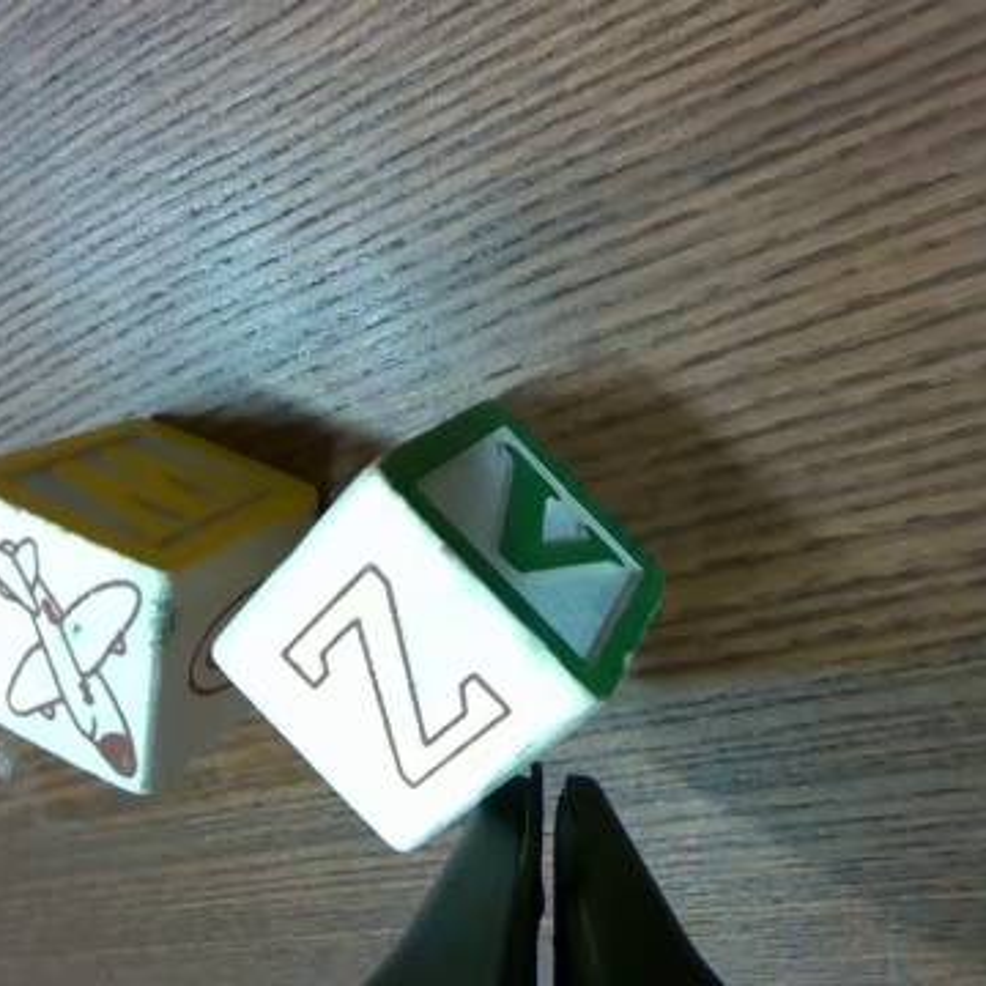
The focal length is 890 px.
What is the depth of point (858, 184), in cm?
8.5
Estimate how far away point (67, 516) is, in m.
0.094
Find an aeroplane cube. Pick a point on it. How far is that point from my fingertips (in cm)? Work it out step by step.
Where the fingertips would meet: pixel (545, 816), depth: about 9.5 cm
Aeroplane cube: pixel (127, 524), depth: about 9.6 cm
Ahead = object depth - fingertip depth = 9.6 - 9.5 = 0.1 cm
Right of the fingertips: about -4.5 cm
Down from the fingertips: about -3.1 cm
Total distance = sqrt(ahead^2 + right^2 + down^2) = sqrt(0.1^2 + (-4.5)^2 + (-3.1)^2) = 5.5 cm
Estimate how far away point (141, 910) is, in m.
0.155
